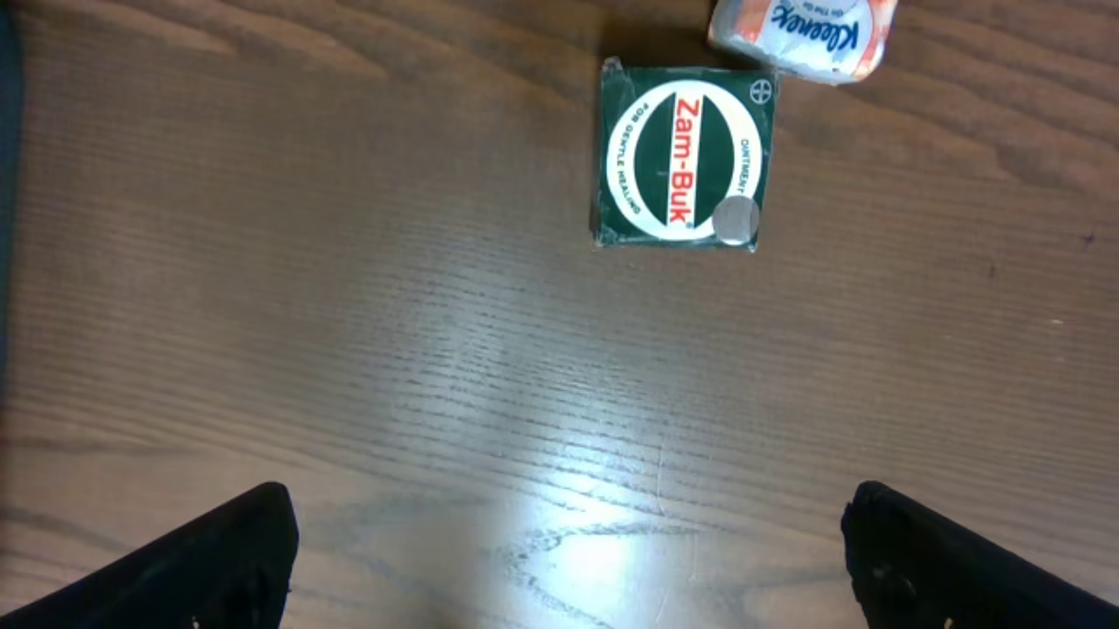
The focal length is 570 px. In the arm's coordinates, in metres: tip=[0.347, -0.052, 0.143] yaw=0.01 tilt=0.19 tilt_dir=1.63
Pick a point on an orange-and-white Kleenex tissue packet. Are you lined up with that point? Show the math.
Orange-and-white Kleenex tissue packet: pixel (817, 37)
Where the gripper would land: (565, 302)
Offset right in the image: about 0.082 m
Offset up in the image: about 0.099 m
Image right, in the arm's axes = (cos(yaw), sin(yaw)) = (cos(0.01), sin(0.01)) = (1.000, 0.010)
Image up, in the arm's axes = (-sin(yaw), cos(yaw)) = (-0.010, 1.000)
Move = offset right * image right + offset up * image up = 0.082 * (1.000, 0.010) + 0.099 * (-0.010, 1.000) = (0.081, 0.100) m
New position = tip + move = (0.347, -0.052) + (0.081, 0.100) = (0.428, 0.048) m
Distance to move = sqrt(0.081^2 + 0.100^2) = 0.129 m
Lined up (within 0.02 m)? 0.129 >= 0.02, so no
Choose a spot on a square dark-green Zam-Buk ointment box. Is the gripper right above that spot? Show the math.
Square dark-green Zam-Buk ointment box: pixel (686, 140)
Where the gripper would land: (565, 302)
Offset right in the image: about 0.042 m
Offset up in the image: about 0.067 m
Image right, in the arm's axes = (cos(yaw), sin(yaw)) = (cos(0.01), sin(0.01)) = (1.000, 0.010)
Image up, in the arm's axes = (-sin(yaw), cos(yaw)) = (-0.010, 1.000)
Move = offset right * image right + offset up * image up = 0.042 * (1.000, 0.010) + 0.067 * (-0.010, 1.000) = (0.041, 0.067) m
New position = tip + move = (0.347, -0.052) + (0.041, 0.067) = (0.388, 0.015) m
Distance to move = sqrt(0.041^2 + 0.067^2) = 0.079 m
Lined up (within 0.02 m)? 0.079 >= 0.02, so no
